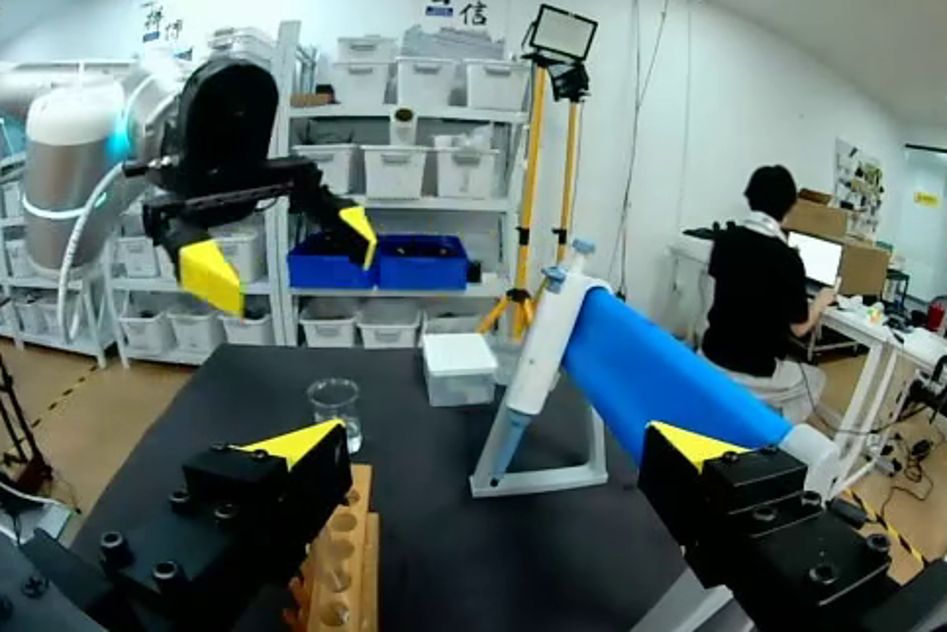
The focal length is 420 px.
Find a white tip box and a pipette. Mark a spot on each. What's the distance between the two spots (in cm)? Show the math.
White tip box: at (455, 368), depth ~ 60.3 cm
Pipette: at (542, 344), depth ~ 31.6 cm
Difference across the image ~ 12.5 cm
Depth difference = 60.3 - 31.6 = 28.7 cm
Distance = sqrt(difference across the image**2 + depth difference**2) = sqrt(12.5**2 + 28.7**2) = 31.3 cm
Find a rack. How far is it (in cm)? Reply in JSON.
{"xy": [338, 619], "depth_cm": 18.7}
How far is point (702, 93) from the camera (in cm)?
248.8
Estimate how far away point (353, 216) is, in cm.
25.0
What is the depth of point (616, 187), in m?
2.531
